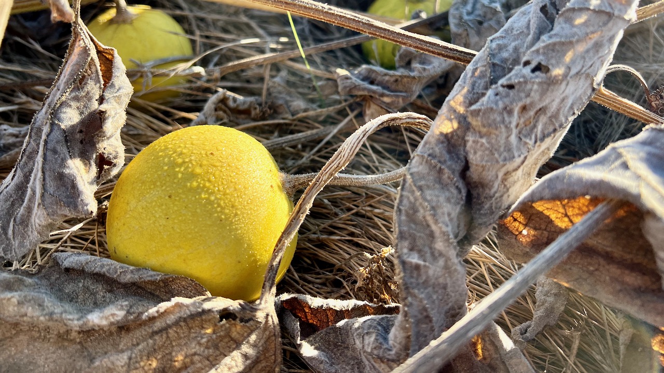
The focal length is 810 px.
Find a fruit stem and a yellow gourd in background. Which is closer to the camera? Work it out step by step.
Fruit stem: pixel (341, 179), depth ≈ 44.2 cm
Yellow gourd in background: pixel (202, 210), depth ≈ 39.0 cm
Comparison: 39.0 < 44.2
Answer: yellow gourd in background
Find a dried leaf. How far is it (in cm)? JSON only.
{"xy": [542, 311], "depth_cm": 41.0}
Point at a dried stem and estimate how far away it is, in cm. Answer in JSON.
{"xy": [506, 293], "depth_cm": 32.0}
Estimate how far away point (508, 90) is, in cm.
35.7
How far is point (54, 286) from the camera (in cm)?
39.4
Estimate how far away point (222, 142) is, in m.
0.415
